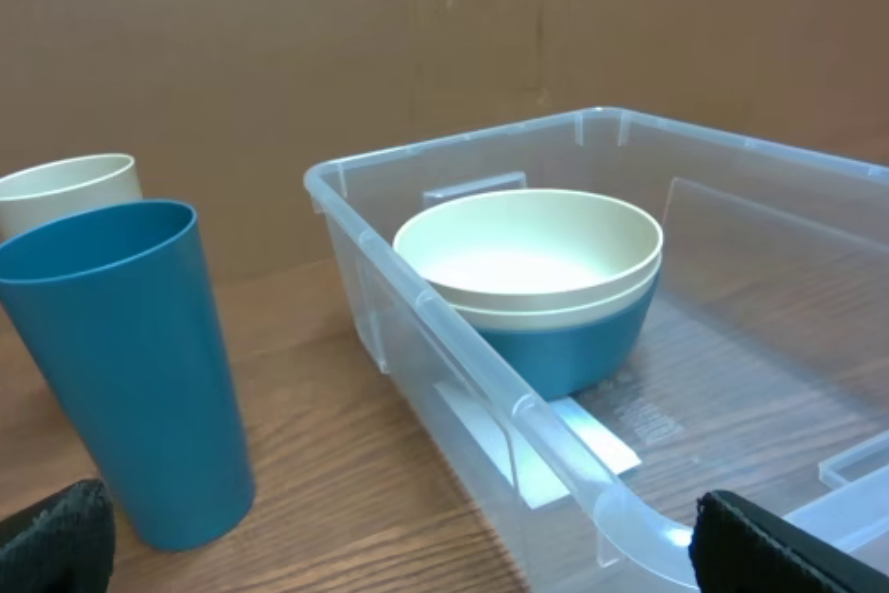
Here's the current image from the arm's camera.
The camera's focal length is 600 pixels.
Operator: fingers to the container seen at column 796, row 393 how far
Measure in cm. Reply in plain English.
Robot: That's about 36.1 centimetres.
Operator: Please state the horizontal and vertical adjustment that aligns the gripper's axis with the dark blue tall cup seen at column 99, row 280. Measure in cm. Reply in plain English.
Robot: To line the gripper up with the dark blue tall cup seen at column 99, row 280 in its own frame, it should move 11.9 centimetres to the left and 2.1 centimetres down.
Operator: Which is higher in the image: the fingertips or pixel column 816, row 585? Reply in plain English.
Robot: In the image, the fingertips appear higher than pixel column 816, row 585.
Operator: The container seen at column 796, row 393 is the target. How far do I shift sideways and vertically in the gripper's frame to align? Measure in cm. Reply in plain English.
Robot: The sideways and vertical offset from the gripper's axis to the container seen at column 796, row 393 is 24.0 centimetres to the right and 13.8 centimetres down.
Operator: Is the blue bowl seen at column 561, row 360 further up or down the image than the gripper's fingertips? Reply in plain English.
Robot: In the image, the blue bowl seen at column 561, row 360 appears further up.
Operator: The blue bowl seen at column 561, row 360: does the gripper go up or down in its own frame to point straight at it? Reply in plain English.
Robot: For pointing at the blue bowl seen at column 561, row 360, the required vertical shift in the tool frame is down.
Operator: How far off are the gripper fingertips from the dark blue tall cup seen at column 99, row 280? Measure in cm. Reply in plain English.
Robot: The dark blue tall cup seen at column 99, row 280 is 18.4 centimetres away.
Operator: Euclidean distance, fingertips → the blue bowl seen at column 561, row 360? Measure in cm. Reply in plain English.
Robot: Close to 26.0 centimetres.
